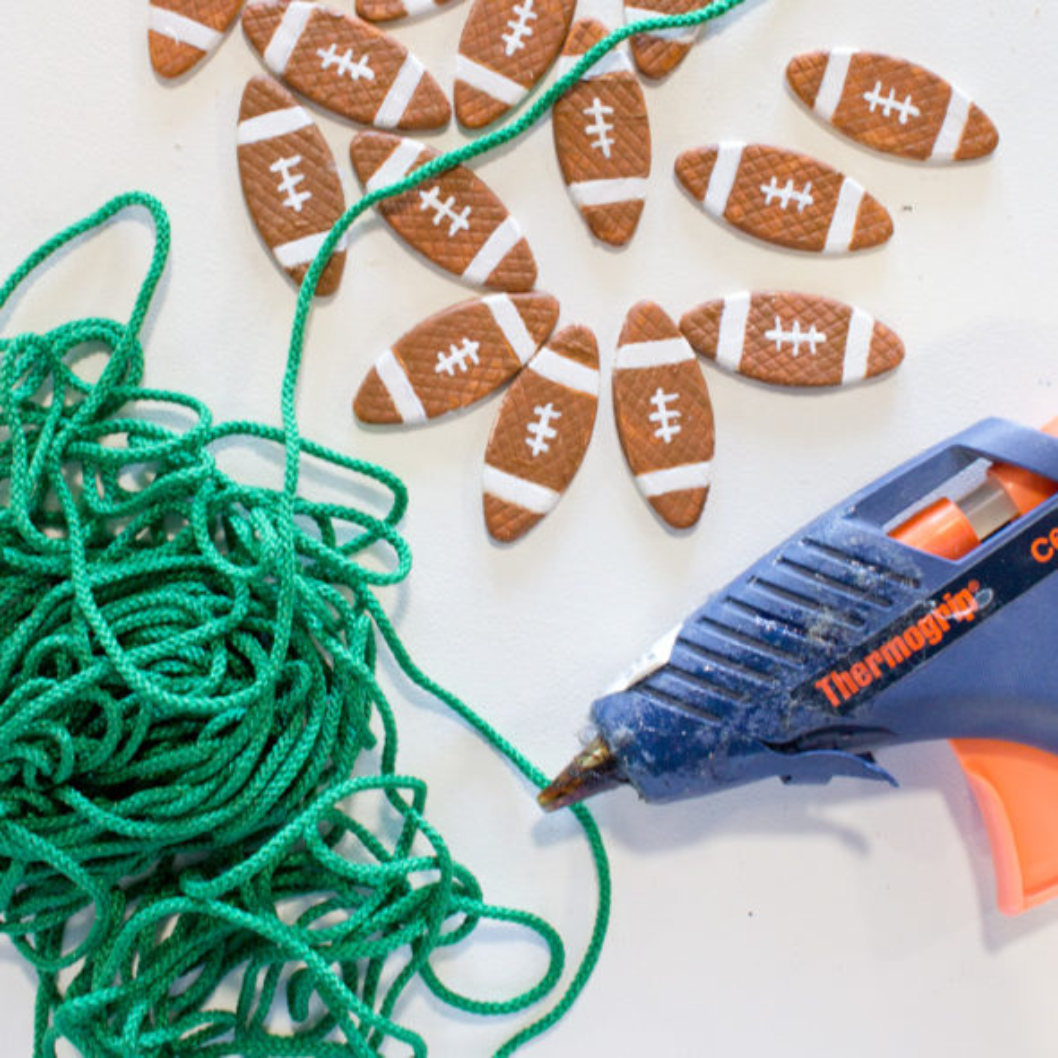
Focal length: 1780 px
> Need depth of the brown football shape at (664, 415) from the camera. I need it in centimetres.
I'd estimate 39.3 cm.
> Let me know the depth of the glue gun nozzle. I need it in centimetres.
Estimated at 37.6 cm.
> Depth estimate for the painted wooden football piece at (603, 138), please. I need it in centimetres.
Roughly 39.0 cm.
> Camera distance of pixel (841, 832)? I need it in centimetres.
Maybe 40.4 cm.
> Please report the distance between the lens and pixel (646, 592). I need it in centimetres.
Depth: 39.8 cm.
> Could you estimate how far pixel (377, 355) is from the camera? I need it in centimetres.
Its depth is about 39.2 cm.
> Give me the range from the camera to pixel (526, 390). I need it in centimetres.
Roughly 39.1 cm from the viewpoint.
> how far the painted wooden football piece at (603, 138) from the brown football shape at (664, 415)
I need it in centimetres.
Approximately 6.2 cm.
